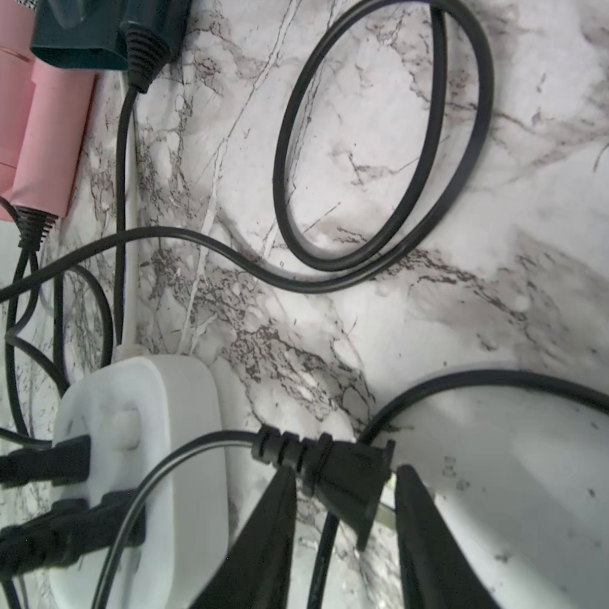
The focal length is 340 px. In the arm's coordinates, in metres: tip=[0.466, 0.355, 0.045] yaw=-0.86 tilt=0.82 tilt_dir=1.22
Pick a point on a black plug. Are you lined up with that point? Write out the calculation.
Black plug: at (59, 464)
Where the gripper would land if it went straight down: (348, 490)
Error right in the picture ≈ -0.137 m
Error up in the picture ≈ -0.006 m, ignoring height (the point only appears above the landing spot because of the viewpoint)
Picture right, in the arm's axes = (cos(yaw), sin(yaw)) = (cos(-0.86), sin(-0.86)) = (0.652, -0.758)
Picture up, in the arm's axes = (-sin(yaw), cos(yaw)) = (0.758, 0.652)
Move = error right · picture right + error up · picture up = -0.137 · (0.652, -0.758) + (-0.006) · (0.758, 0.652) = (-0.094, 0.100) m
Goal = tip + move = (0.466, 0.355) + (-0.094, 0.100) = (0.372, 0.455) m
Length of the move = √((-0.094)² + 0.100²) = 0.137 m
Lined up (within 0.02 m)? 0.137 ≥ 0.02, so no
